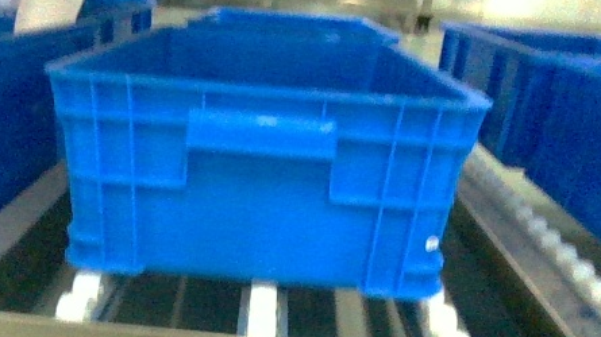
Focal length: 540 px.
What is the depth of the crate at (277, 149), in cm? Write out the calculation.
Physical size ≈ 29.1 cm
Edges: (61, 131), (460, 166)
Size in pixels = √((460 − 61)² + (166 − 131)²) = 401 px
Depth = focal length × physical size / size in pixels = 540 × 29.1 / 401 = 39.2 cm
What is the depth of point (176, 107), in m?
0.37
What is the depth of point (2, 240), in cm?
44.7
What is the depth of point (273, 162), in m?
0.39
